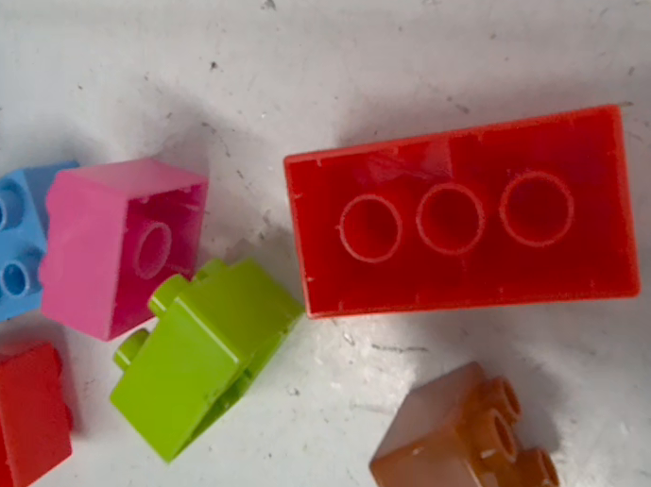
If a tool sweeps the red plastic lego brick at x=476, y=217 leftward in the camera image, does the red plastic lego brick at x=476, y=217 get closer to the lime green lego brick at x=193, y=366?
=> yes
To slide the lime green lego brick at x=193, y=366 away from the centre of the photo, which side of it should you push on, right or left?
=> right
For a loop over y counting up from 0 in top-left-origin pixel coordinates, which is reached first, the lime green lego brick at x=193, y=366 or the red plastic lego brick at x=476, y=217?
=> the red plastic lego brick
If a loop walks image rows from top to bottom, which of the red plastic lego brick at x=476, y=217 or the lime green lego brick at x=193, y=366 does it hit first?
=> the red plastic lego brick
